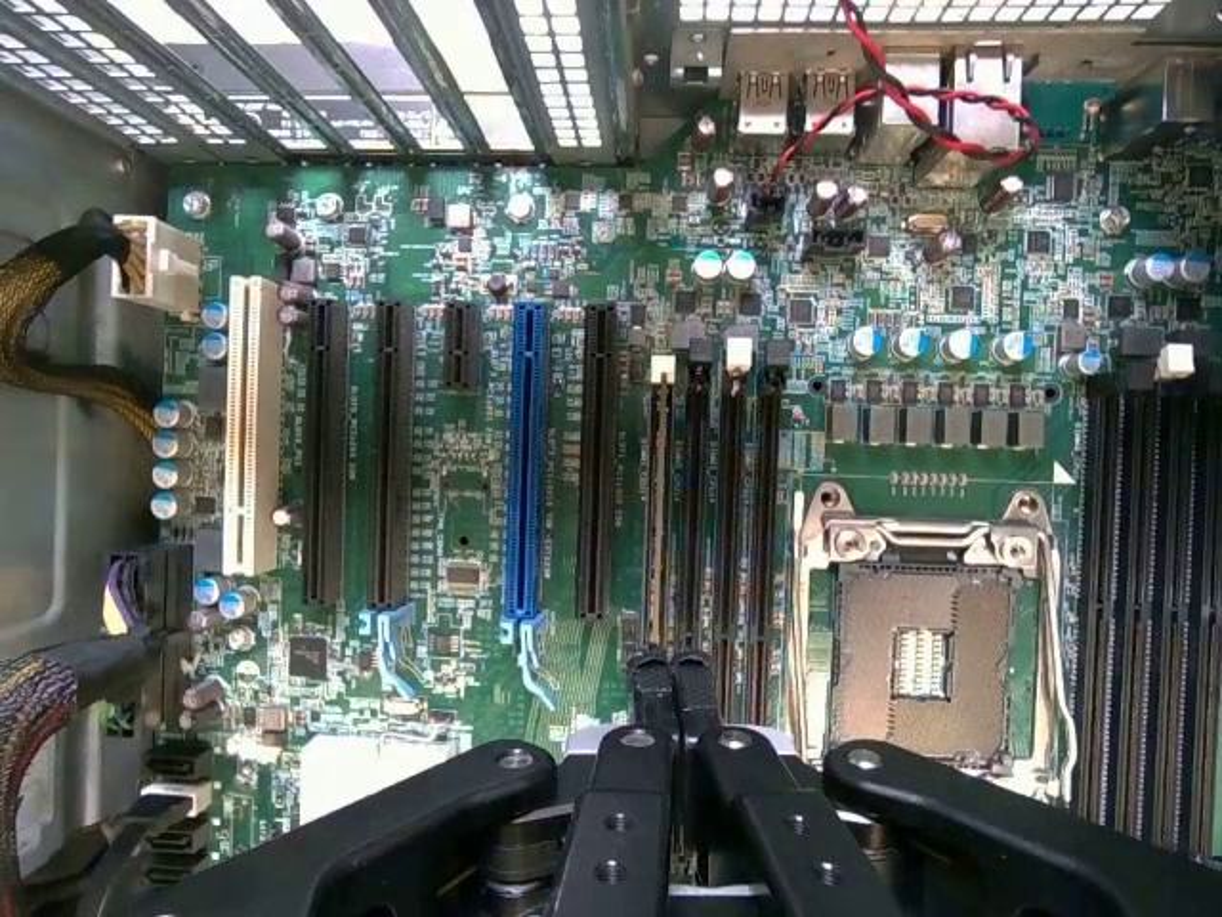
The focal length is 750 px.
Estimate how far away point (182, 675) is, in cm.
22.6
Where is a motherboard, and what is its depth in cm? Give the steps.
Pixel: (516, 430)
Endpoints: (154, 498), (1090, 443)
Span in pixels = sqrt((1090 - 154)^2 + (498 - 443)^2) = 938 px
True span: about 27.5 cm
Distance = focal length * true span / span in pixels = 750 * 27.5 / 938 = 22.0 cm
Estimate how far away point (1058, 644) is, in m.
0.212
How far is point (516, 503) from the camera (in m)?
0.215
